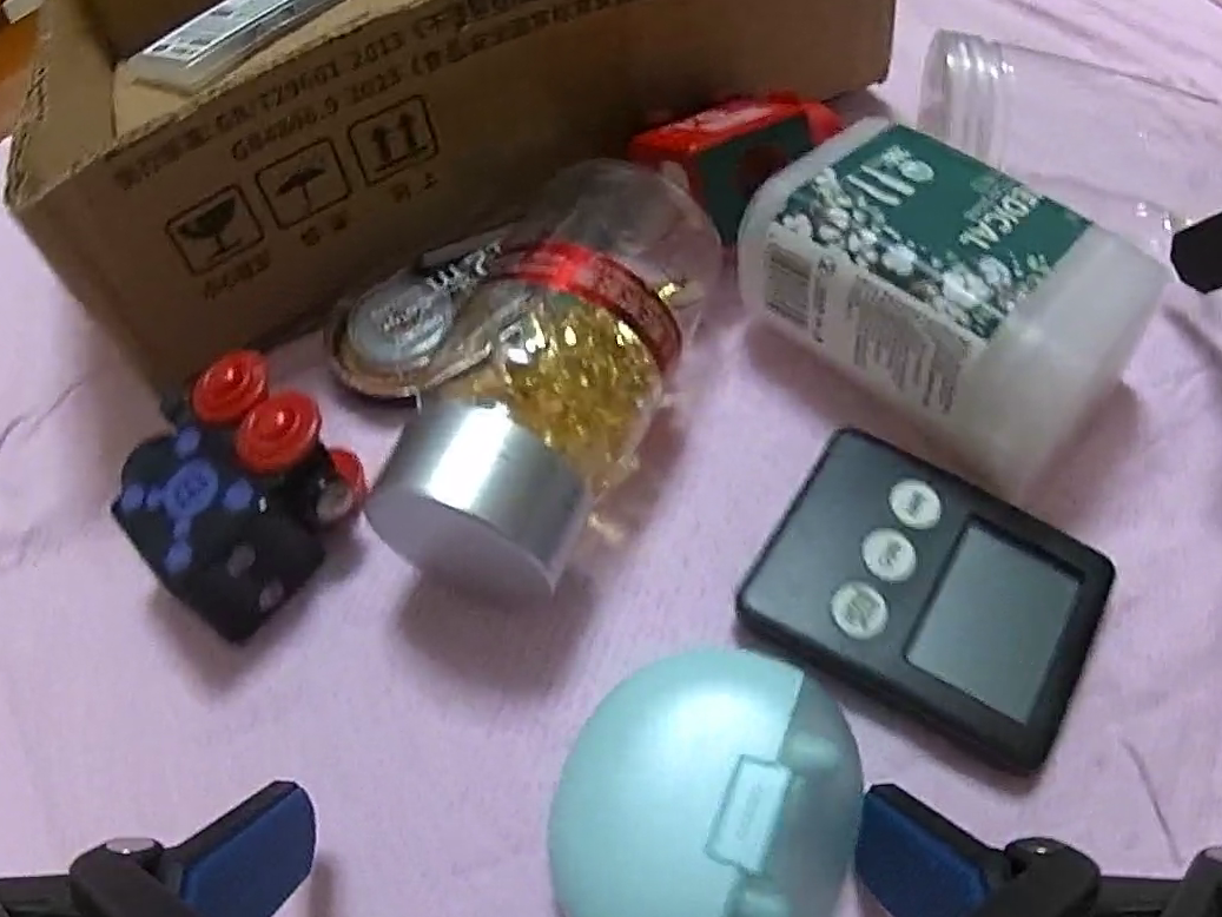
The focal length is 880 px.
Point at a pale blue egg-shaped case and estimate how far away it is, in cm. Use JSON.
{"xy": [702, 855], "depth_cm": 12.8}
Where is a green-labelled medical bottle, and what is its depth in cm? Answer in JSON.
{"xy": [950, 301], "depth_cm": 15.3}
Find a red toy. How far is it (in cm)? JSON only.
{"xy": [738, 142], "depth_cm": 18.1}
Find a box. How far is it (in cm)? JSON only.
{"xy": [438, 78], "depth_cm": 17.9}
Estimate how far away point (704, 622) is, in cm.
17.3
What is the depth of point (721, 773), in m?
0.133
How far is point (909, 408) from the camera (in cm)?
17.5
